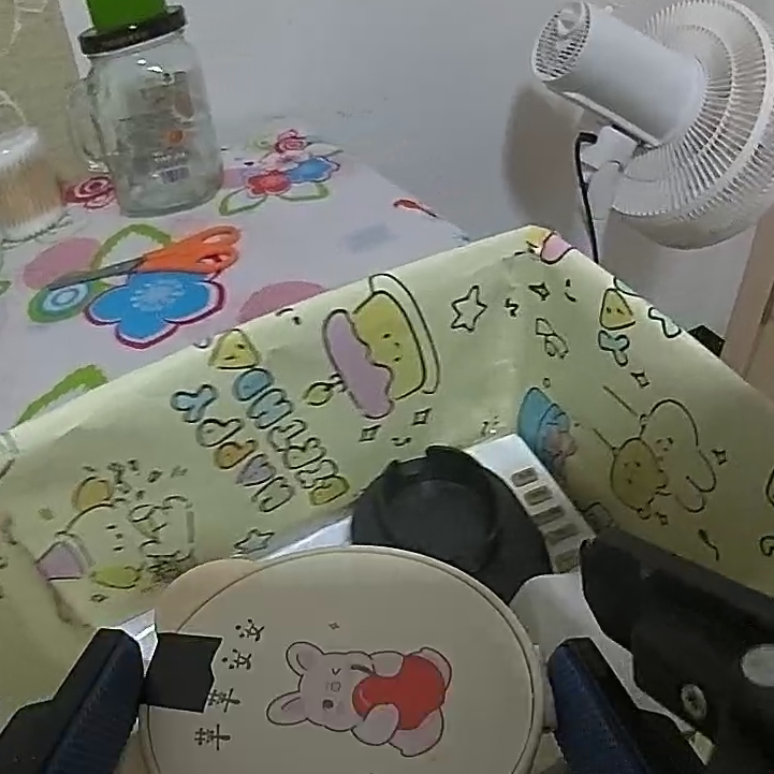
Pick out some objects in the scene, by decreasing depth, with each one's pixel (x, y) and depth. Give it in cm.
orange scissors: [206, 252], 38.1 cm
glass mason jar: [140, 114], 36.9 cm
black plastic lid: [92, 42], 33.3 cm
black plastic lid: [442, 505], 19.2 cm

